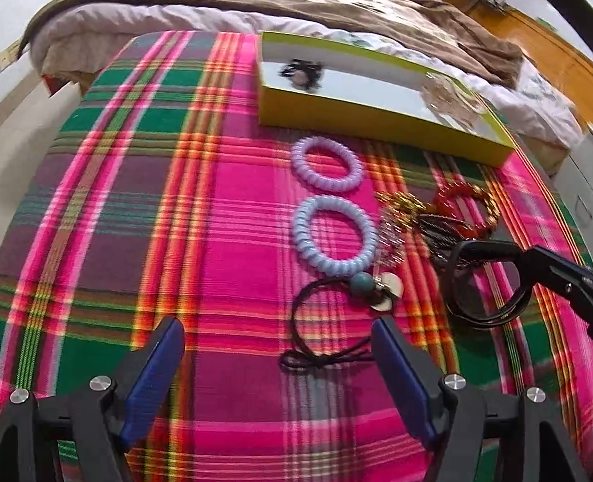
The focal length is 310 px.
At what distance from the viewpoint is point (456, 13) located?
124.1 cm

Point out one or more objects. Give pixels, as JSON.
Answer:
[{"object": "black bangle", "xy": [481, 283]}]

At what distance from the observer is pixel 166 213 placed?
16.6 centimetres

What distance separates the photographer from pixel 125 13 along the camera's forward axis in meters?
0.452

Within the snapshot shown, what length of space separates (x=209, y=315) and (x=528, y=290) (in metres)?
0.187

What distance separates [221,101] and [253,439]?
24.8 cm

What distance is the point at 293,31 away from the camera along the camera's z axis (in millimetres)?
558

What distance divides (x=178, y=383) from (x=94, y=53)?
73.9cm

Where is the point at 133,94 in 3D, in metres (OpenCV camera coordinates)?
(-0.146, -0.133, 0.225)

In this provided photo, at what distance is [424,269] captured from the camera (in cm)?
18.6

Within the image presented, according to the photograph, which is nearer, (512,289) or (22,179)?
(512,289)

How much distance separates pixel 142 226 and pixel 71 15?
68.9cm

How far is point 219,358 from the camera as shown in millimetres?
129

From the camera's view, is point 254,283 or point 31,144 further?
point 31,144

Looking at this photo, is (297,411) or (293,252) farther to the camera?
(293,252)

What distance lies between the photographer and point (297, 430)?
118 mm

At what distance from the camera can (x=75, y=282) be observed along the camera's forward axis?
128mm

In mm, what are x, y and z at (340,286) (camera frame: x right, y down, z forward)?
(24, 25, 165)
